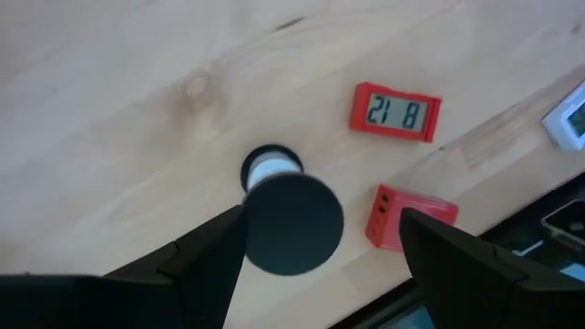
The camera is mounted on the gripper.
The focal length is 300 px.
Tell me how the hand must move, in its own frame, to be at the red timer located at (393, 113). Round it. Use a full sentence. From the current fingertip position, the red timer located at (393, 113) is reached by moving 0.06 meters to the right, 0.02 meters up and 0.12 meters forward.
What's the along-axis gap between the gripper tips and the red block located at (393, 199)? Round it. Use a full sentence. Along where the gripper points, the separation between its tips and the red block located at (393, 199) is 0.10 meters.
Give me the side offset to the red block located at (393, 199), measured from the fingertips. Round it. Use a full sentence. The off-center distance of the red block located at (393, 199) from the gripper centerline is 0.06 meters to the right.
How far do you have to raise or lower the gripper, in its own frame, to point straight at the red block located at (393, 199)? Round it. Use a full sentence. The up/down move of the end effector in its own frame that lines it up with the red block located at (393, 199) is 0.04 meters down.
